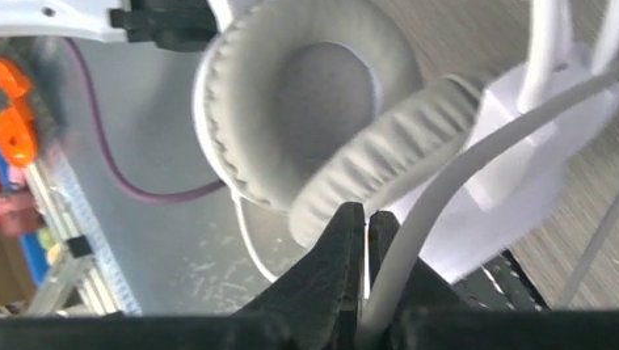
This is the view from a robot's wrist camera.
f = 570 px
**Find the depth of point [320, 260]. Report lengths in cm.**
approximately 10.4 centimeters

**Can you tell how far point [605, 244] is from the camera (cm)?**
approximately 34.0 centimeters

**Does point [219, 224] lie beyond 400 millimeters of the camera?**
yes

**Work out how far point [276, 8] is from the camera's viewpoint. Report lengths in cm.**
approximately 22.7 centimeters

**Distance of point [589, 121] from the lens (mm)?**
approximately 153 millimeters

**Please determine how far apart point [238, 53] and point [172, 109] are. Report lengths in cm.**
approximately 42.2 centimeters

